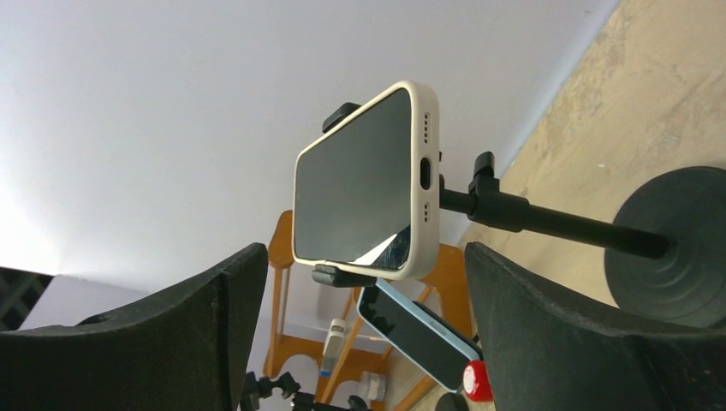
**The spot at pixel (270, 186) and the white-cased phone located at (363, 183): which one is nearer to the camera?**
white-cased phone located at (363, 183)

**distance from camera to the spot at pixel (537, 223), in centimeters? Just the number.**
21.9

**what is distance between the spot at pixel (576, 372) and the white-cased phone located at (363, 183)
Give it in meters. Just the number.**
0.107

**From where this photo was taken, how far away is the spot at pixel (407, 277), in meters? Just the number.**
0.132

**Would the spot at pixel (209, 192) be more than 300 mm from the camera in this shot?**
Yes

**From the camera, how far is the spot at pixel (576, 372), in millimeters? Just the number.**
69

